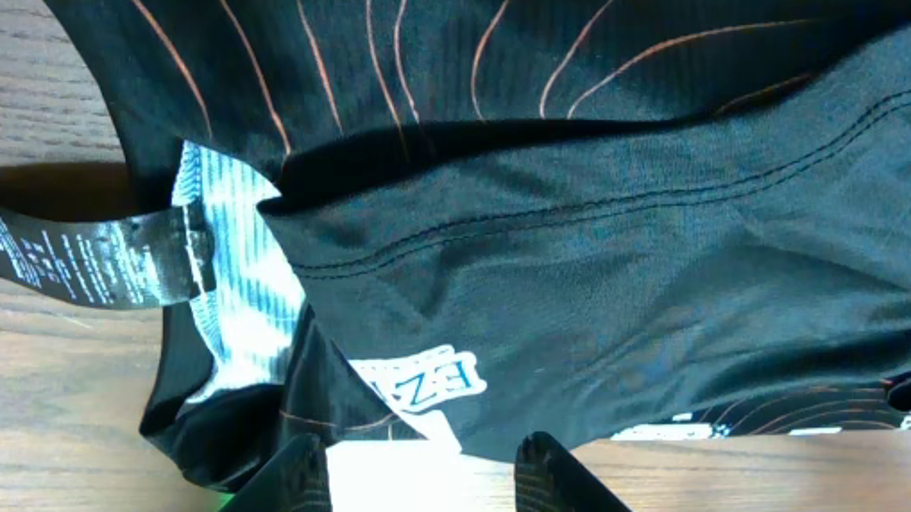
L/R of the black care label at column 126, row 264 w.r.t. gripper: Left
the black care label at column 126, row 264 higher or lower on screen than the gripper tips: Higher
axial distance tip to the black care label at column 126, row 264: 5cm
